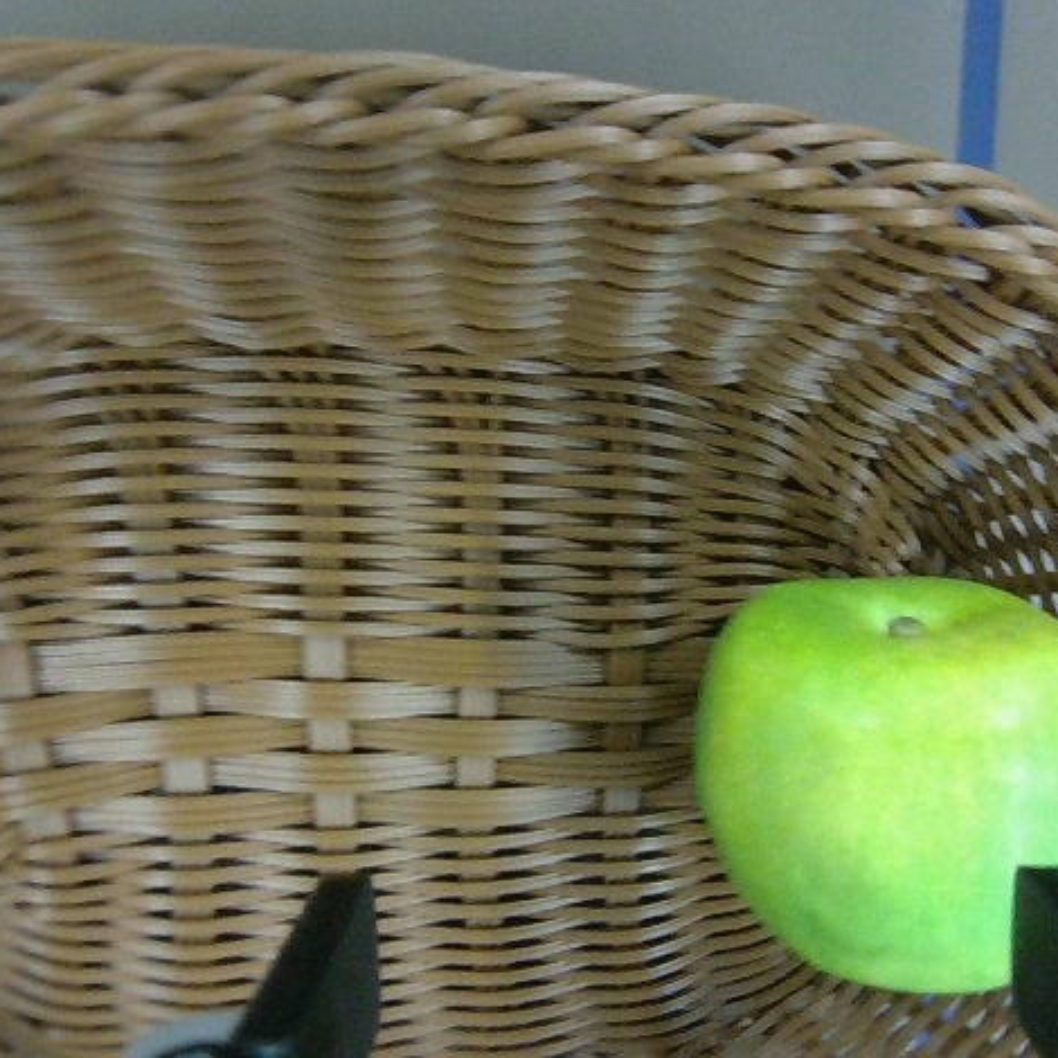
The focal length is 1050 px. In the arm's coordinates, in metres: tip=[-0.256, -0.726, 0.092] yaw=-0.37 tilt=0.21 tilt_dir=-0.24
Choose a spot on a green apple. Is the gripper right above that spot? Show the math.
Green apple: pixel (908, 732)
Going straight down, the gripper lands at: (585, 737)
Gap right in the image: about 0.044 m
Gap up in the image: about 0.018 m
Image right, in the arm's axes = (cos(yaw), sin(yaw)) = (cos(-0.37), sin(-0.37)) = (0.932, -0.362)
Image up, in the arm's axes = (-sin(yaw), cos(yaw)) = (0.362, 0.932)
Move = gap right * image right + gap up * image up = 0.044 * (0.932, -0.362) + 0.018 * (0.362, 0.932) = (0.048, 0.001) m
New position = tip + move = (-0.256, -0.726) + (0.048, 0.001) = (-0.208, -0.725) m
Length of the move = sqrt(0.048^2 + 0.001^2) = 0.048 m
Lined up (within 0.02 m)? 0.048 >= 0.02, so no
